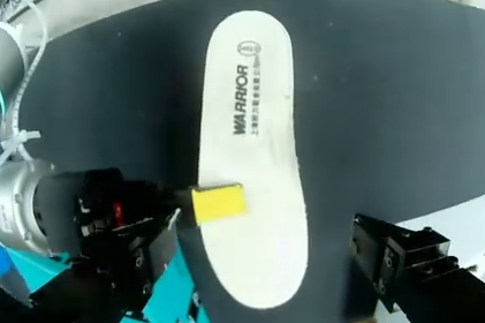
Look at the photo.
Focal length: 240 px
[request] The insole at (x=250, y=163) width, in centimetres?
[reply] 7.4 centimetres
